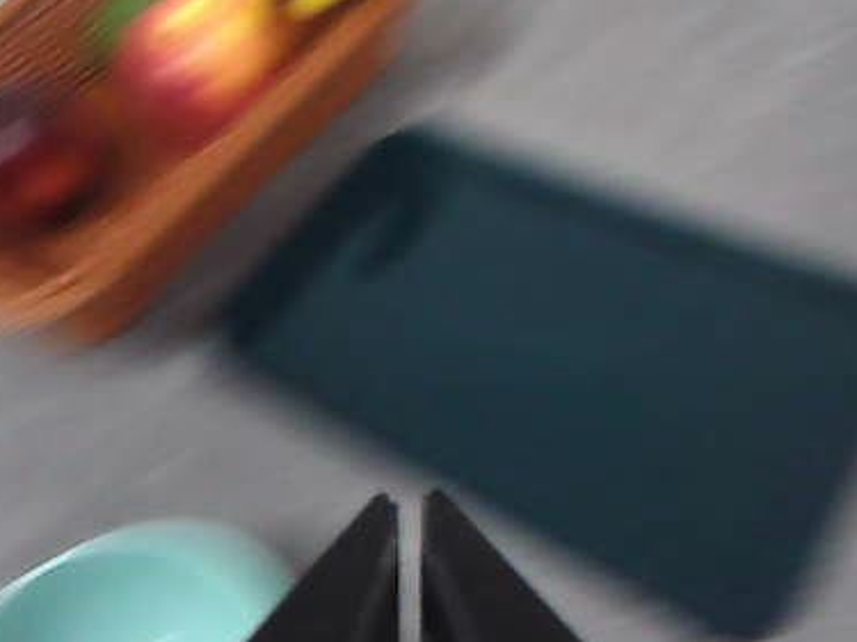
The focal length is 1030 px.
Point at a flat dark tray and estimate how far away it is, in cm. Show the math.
Pixel: (593, 364)
Opposite edges: (299, 222), (851, 487)
Size in the image = √((851 − 299)² + (487 − 222)²) = 612 px
Real size ≈ 26.3 cm
Depth = focal length × real size ÷ size in the image = 1030 × 26.3 ÷ 612 = 44.3 cm
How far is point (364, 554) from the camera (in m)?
0.104
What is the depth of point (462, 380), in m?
0.422
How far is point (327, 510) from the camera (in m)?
0.397
